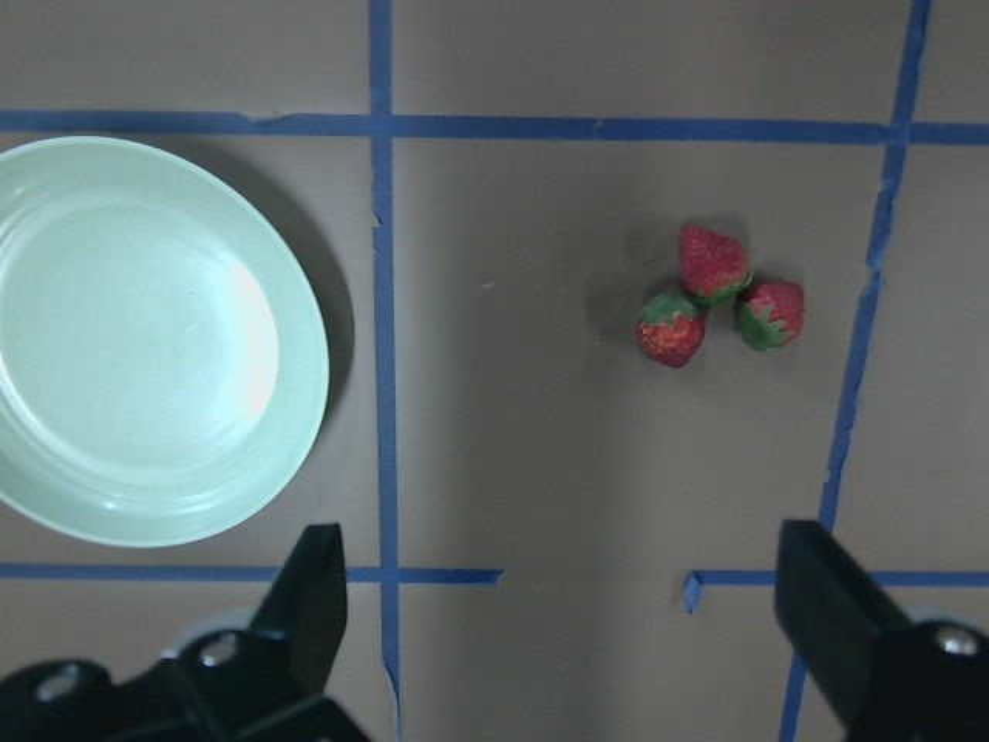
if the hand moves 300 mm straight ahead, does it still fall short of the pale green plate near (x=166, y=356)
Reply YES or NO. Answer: NO
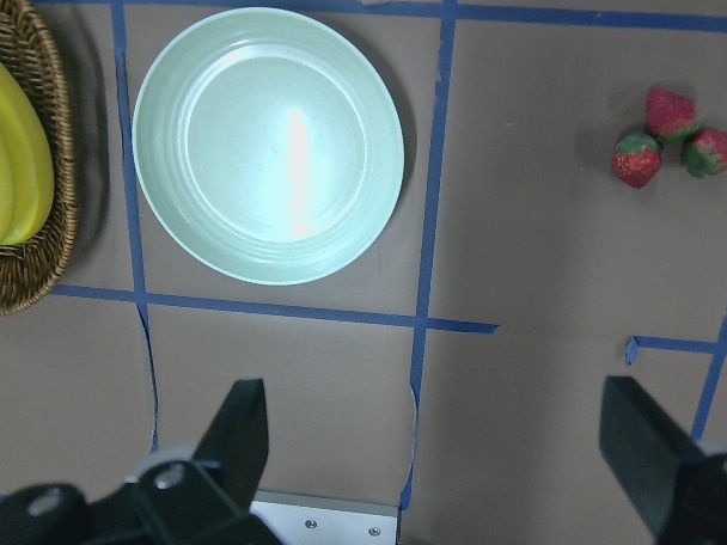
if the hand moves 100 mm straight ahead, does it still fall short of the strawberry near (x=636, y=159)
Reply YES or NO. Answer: YES
